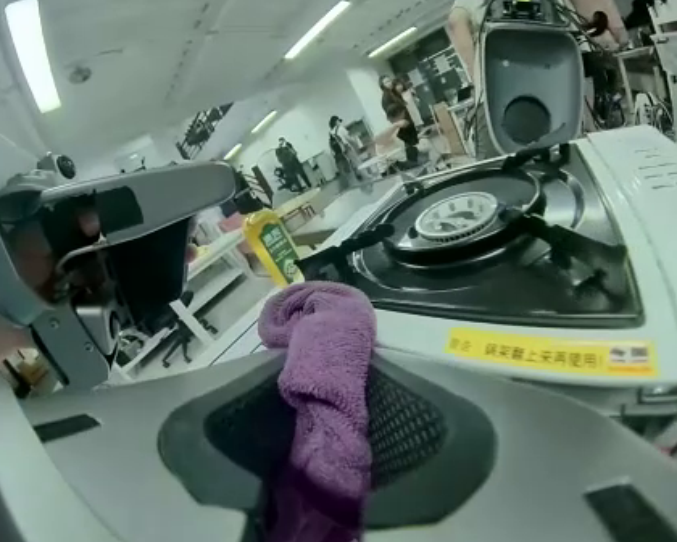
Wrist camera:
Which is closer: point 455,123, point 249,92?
point 455,123

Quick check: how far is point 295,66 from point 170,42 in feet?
9.2ft

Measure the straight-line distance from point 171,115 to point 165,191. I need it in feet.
14.7ft

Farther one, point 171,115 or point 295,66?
point 295,66

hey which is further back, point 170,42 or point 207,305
point 207,305

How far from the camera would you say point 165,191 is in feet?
0.3ft

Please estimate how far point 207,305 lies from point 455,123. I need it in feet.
14.9ft

